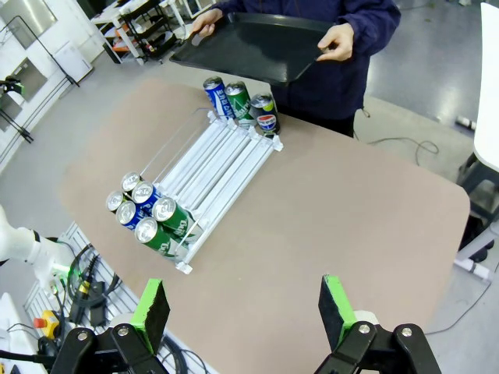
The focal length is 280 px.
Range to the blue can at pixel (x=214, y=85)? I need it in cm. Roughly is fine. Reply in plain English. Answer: Measured from the camera, the blue can at pixel (x=214, y=85) is 68 cm away.
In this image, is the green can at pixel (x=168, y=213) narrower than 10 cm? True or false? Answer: true
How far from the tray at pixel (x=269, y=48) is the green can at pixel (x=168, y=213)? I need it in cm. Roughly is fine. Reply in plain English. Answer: Straight-line distance, the green can at pixel (x=168, y=213) to the tray at pixel (x=269, y=48): 41 cm.
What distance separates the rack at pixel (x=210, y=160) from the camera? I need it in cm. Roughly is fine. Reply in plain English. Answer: The distance from the camera to the rack at pixel (x=210, y=160) is 72 cm.
